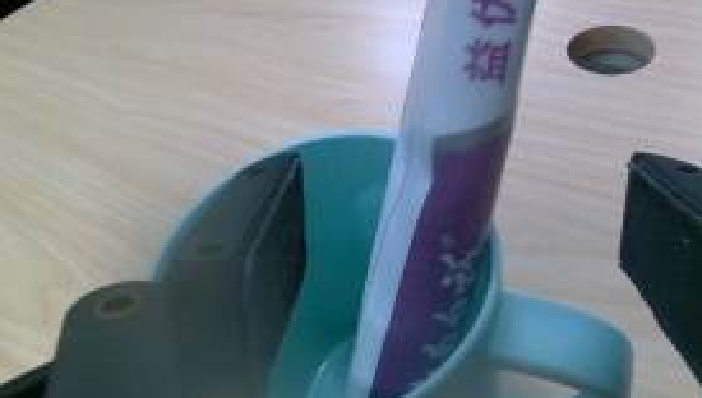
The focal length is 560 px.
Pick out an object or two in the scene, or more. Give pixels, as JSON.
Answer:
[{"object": "tube", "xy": [455, 144]}]

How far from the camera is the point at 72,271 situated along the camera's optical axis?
0.308m

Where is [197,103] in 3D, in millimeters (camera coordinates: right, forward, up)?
(-102, 385, 65)

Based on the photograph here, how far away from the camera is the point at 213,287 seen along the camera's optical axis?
0.241ft

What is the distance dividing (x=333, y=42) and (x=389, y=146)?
25.7 centimetres

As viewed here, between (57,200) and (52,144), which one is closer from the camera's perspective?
(57,200)

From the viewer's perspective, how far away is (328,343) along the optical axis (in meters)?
0.214

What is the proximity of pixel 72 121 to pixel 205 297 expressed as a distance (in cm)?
38.7

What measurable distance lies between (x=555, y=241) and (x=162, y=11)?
16.04 inches

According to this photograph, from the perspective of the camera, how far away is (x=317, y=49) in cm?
39.2

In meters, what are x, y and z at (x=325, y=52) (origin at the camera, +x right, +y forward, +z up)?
(-0.017, 0.388, 0.103)

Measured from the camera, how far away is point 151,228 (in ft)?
1.030

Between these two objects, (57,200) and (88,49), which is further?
(88,49)

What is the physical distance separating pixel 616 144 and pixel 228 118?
0.235m

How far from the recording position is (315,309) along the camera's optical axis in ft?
0.665

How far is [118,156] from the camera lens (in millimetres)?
368

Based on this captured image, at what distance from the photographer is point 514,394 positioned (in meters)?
0.203

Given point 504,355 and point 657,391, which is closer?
point 504,355
